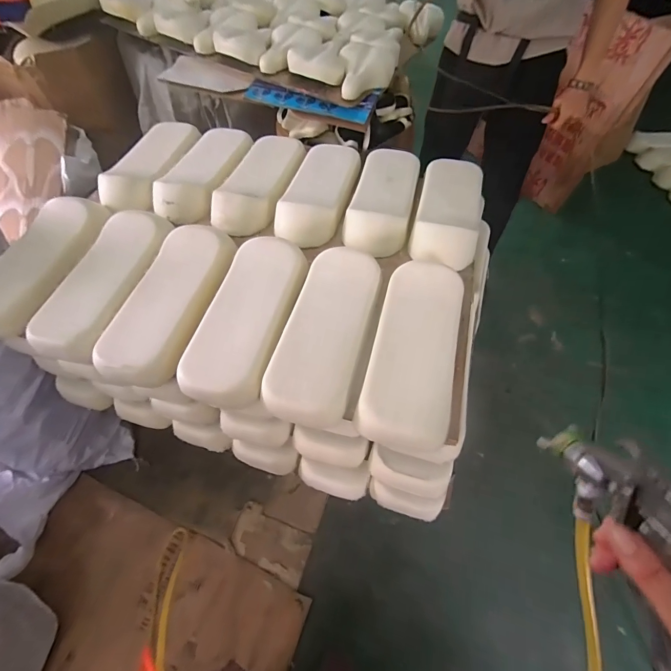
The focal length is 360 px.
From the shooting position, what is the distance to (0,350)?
0.890m

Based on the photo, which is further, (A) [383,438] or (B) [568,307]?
(B) [568,307]

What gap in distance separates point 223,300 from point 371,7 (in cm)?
136.4

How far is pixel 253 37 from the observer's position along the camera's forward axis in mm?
1201

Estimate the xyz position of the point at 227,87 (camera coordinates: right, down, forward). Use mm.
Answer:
(-387, -892, 1288)

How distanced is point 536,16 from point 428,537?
4.759ft

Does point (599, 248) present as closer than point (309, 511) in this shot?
No

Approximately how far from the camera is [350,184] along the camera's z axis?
0.996m

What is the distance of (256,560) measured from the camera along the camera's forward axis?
1113mm

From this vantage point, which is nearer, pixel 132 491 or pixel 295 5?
pixel 132 491

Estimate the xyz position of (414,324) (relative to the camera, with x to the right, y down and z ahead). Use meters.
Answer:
(0.153, -0.021, 0.693)

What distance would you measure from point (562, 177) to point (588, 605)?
6.613ft

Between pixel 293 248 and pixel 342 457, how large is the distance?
0.471 meters

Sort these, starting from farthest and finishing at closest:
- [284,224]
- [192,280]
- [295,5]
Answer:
[295,5] > [284,224] > [192,280]

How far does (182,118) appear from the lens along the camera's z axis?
1412 millimetres

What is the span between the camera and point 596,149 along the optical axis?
1.674 metres

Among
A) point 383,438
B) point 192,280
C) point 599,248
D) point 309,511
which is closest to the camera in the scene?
point 383,438

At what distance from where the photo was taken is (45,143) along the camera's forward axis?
1.341 meters

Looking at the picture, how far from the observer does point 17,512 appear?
1.062 meters

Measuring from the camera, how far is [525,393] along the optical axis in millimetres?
1321

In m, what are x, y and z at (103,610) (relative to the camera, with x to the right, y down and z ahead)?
(-0.677, 0.801, 1.044)

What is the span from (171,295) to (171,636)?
959mm

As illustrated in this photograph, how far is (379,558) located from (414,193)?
1.106 m
